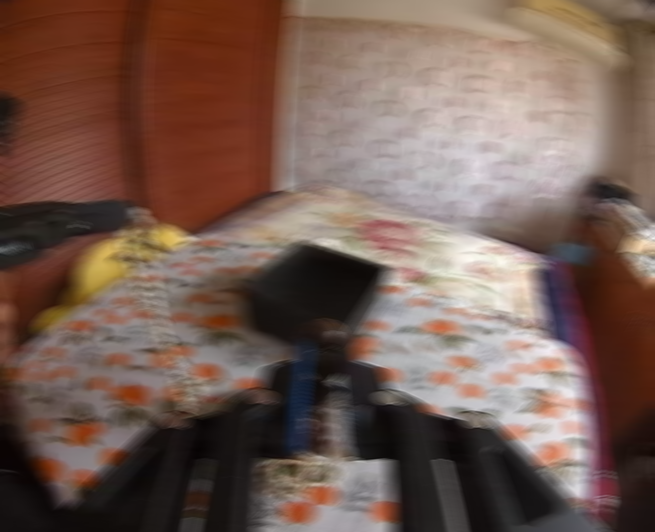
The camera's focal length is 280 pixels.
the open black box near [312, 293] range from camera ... 0.37 meters
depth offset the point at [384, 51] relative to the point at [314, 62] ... -0.24 meters
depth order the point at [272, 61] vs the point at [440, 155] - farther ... The point at [440, 155]
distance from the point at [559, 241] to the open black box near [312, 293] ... 2.17 meters
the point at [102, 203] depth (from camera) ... 0.13 meters
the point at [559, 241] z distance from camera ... 1.59 meters
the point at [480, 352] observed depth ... 0.29 meters
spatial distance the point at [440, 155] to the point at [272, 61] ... 1.31 meters
